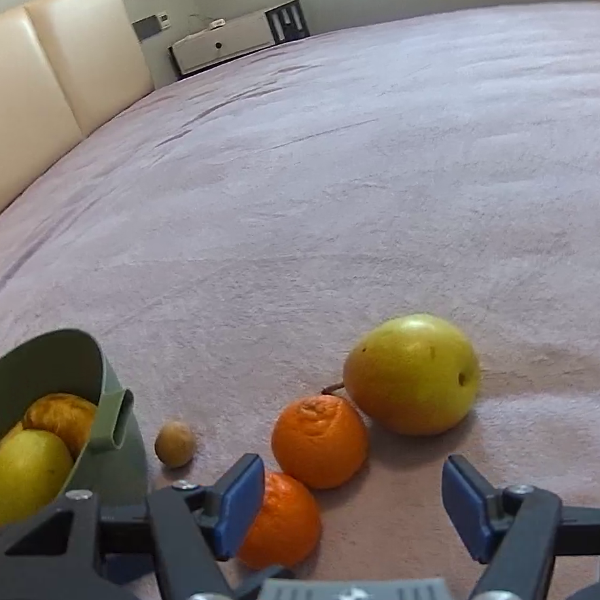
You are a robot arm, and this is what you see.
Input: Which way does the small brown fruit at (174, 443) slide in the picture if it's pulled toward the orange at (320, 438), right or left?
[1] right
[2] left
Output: 1
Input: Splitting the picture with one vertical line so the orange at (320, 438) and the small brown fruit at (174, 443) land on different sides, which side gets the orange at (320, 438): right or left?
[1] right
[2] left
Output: 1
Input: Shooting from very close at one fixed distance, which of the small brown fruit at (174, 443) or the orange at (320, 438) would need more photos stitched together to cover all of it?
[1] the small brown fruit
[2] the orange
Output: 2
